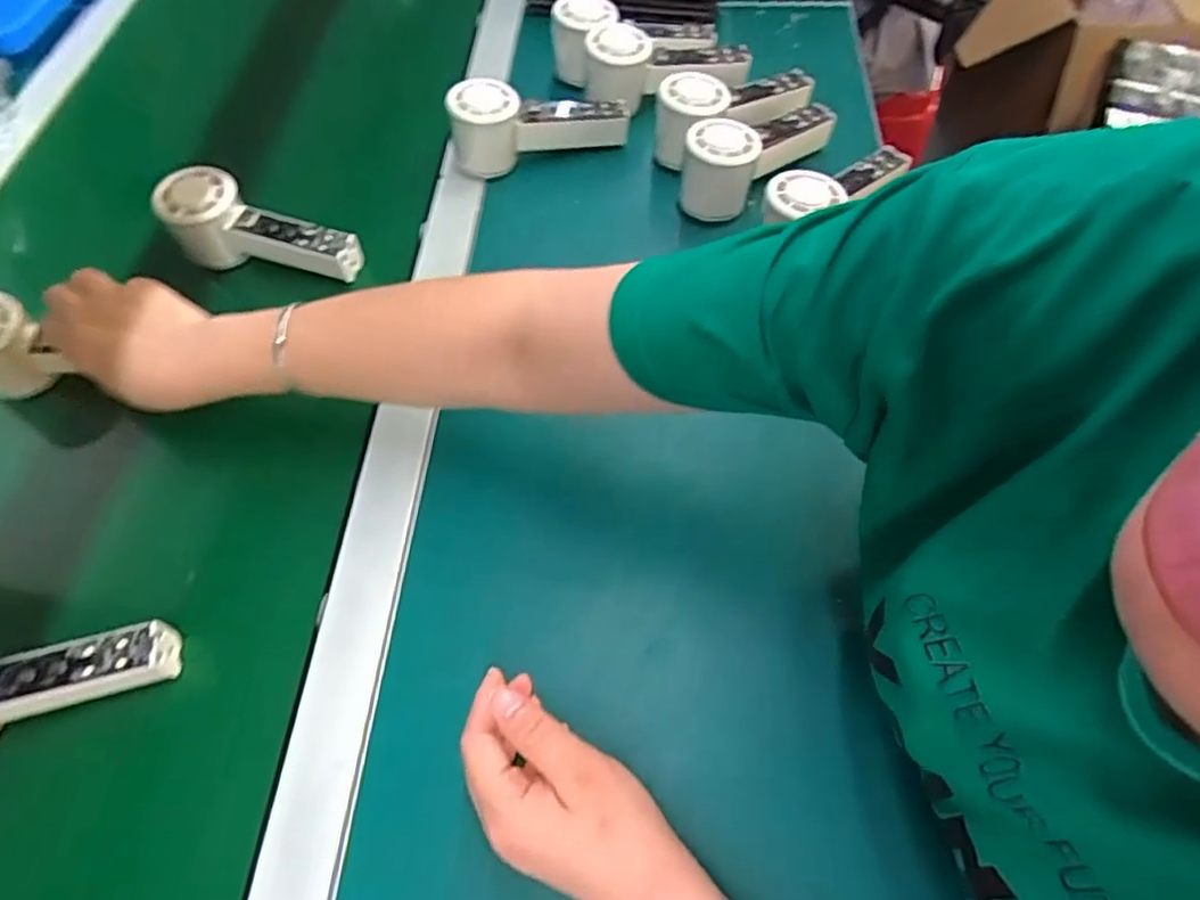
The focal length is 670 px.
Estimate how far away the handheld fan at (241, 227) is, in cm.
53.2
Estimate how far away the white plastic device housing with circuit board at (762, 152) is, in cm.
55.4
